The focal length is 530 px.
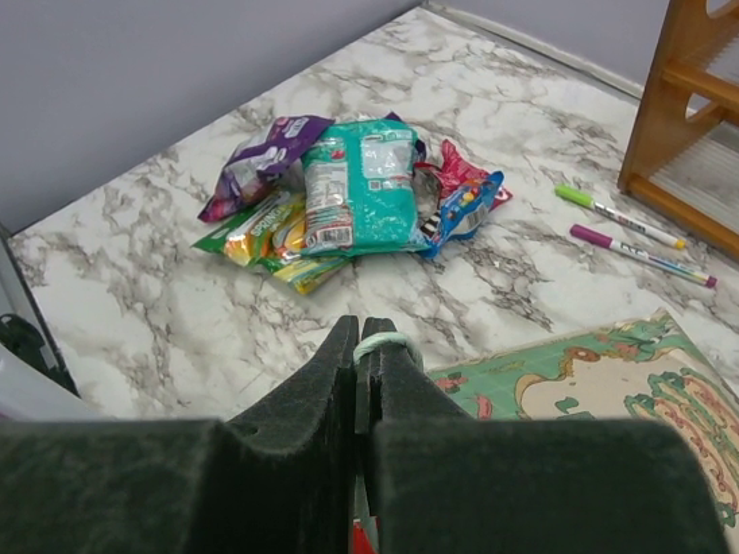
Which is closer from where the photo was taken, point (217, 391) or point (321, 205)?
point (217, 391)

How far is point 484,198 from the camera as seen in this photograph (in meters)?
0.543

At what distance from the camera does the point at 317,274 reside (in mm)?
530

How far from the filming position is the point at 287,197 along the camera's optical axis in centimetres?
60.2

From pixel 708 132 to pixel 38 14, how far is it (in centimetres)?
77.5

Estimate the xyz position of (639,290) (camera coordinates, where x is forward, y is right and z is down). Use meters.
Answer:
(0.496, 0.258, 0.013)

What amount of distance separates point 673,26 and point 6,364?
494 millimetres

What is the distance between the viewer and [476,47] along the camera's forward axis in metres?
0.771

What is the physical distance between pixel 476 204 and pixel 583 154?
17.5 centimetres

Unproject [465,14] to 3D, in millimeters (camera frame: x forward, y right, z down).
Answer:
(833, 155, -423)

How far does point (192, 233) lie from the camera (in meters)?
0.634

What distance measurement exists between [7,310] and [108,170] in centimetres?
23.9

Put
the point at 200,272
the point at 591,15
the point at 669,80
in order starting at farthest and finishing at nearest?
1. the point at 591,15
2. the point at 200,272
3. the point at 669,80

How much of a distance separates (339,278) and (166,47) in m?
0.405

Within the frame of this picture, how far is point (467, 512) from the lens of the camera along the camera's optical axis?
3.1 centimetres

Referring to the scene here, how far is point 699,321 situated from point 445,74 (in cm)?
46.9

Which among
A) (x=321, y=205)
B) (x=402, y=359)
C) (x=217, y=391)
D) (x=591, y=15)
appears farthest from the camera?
(x=591, y=15)

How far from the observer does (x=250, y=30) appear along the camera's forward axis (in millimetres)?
748

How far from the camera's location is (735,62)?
1.532 feet

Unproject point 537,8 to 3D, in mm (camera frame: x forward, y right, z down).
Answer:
(734, 240, -383)

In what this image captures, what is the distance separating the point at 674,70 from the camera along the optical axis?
43.3 centimetres
